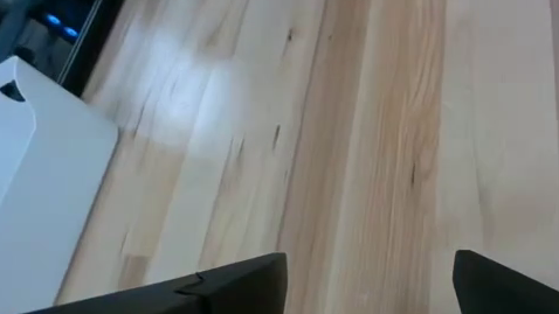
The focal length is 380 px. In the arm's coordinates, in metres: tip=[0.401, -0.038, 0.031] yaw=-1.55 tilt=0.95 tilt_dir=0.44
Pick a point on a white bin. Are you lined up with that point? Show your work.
White bin: pixel (34, 139)
Spot straight below the gripper: (414, 299)
Error right in the picture ≈ -0.246 m
Error up in the picture ≈ 0.131 m
Picture right, in the arm's axes = (cos(yaw), sin(yaw)) = (cos(-1.55), sin(-1.55)) = (0.021, -1.000)
Picture up, in the arm's axes = (-sin(yaw), cos(yaw)) = (1.000, 0.021)
Move = error right × picture right + error up × picture up = -0.246 × (0.021, -1.000) + 0.131 × (1.000, 0.021) = (0.126, 0.249) m
Target = tip + move = (0.401, -0.038) + (0.126, 0.249) = (0.527, 0.211) m
Distance to move = √(0.126² + 0.249²) = 0.279 m
Lined up (within 0.02 m)? 0.279 ≥ 0.02, so no
